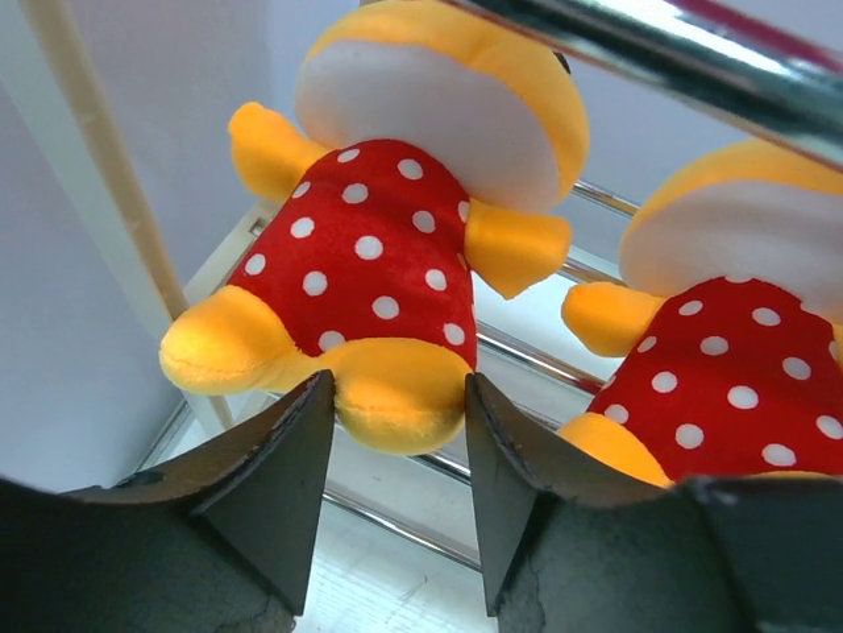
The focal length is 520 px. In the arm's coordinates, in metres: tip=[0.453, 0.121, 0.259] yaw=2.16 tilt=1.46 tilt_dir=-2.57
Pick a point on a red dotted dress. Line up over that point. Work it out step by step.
Red dotted dress: at (358, 260)
Spot straight below the gripper: (401, 382)
Gap right in the picture ≈ -0.016 m
Gap up in the picture ≈ 0.032 m
Picture right, in the arm's axes = (cos(yaw), sin(yaw)) = (cos(2.16), sin(2.16)) = (-0.556, 0.831)
Picture up, in the arm's axes = (-sin(yaw), cos(yaw)) = (-0.831, -0.556)
Move = gap right × picture right + gap up × picture up = -0.016 × (-0.556, 0.831) + 0.032 × (-0.831, -0.556) = (-0.018, -0.031) m
Target = tip + move = (0.453, 0.121) + (-0.018, -0.031) = (0.435, 0.090) m
Length of the move = √((-0.018)² + (-0.031)²) = 0.036 m
Lined up before moving (within 0.02 m)? 0.036 ≥ 0.02, so no
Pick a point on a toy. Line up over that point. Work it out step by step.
Toy: at (426, 172)
Spot straight below the gripper: (401, 382)
Gap right in the picture ≈ 0.003 m
Gap up in the picture ≈ 0.069 m
Picture right, in the arm's axes = (cos(yaw), sin(yaw)) = (cos(2.16), sin(2.16)) = (-0.556, 0.831)
Picture up, in the arm's axes = (-sin(yaw), cos(yaw)) = (-0.831, -0.556)
Move = gap right × picture right + gap up × picture up = 0.003 × (-0.556, 0.831) + 0.069 × (-0.831, -0.556) = (-0.059, -0.036) m
Target = tip + move = (0.453, 0.121) + (-0.059, -0.036) = (0.394, 0.085) m
Length of the move = √((-0.059)² + (-0.036)²) = 0.069 m
Lined up before moving (within 0.02 m)? 0.069 ≥ 0.02, so no
